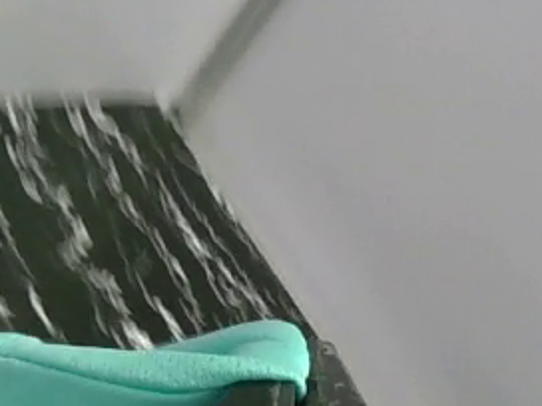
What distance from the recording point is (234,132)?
1.152 metres

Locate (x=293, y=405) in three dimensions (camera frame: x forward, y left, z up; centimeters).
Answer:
(10.3, -0.3, -2.7)

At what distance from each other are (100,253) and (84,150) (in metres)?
0.167

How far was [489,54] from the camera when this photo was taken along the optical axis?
90.0 cm

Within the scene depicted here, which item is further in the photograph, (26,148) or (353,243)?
(353,243)

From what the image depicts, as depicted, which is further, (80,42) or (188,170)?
(188,170)

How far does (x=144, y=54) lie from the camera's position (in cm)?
107.0

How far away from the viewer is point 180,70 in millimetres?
1153

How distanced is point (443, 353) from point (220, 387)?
901 millimetres

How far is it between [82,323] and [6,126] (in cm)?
28.1

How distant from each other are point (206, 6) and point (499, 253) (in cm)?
50.3

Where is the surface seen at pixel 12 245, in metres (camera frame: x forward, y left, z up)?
(0.842, 0.274, -0.047)

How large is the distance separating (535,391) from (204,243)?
1.484 feet

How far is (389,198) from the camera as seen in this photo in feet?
3.278

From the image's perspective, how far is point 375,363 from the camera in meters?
1.034

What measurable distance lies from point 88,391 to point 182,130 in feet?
3.426

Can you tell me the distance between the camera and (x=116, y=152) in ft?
3.414

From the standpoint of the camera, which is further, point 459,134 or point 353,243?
point 353,243

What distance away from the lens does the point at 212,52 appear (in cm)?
114.2

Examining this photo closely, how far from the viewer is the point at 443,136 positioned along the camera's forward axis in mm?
945

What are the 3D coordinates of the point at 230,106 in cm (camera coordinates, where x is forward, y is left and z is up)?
(115.2, 5.8, 14.0)
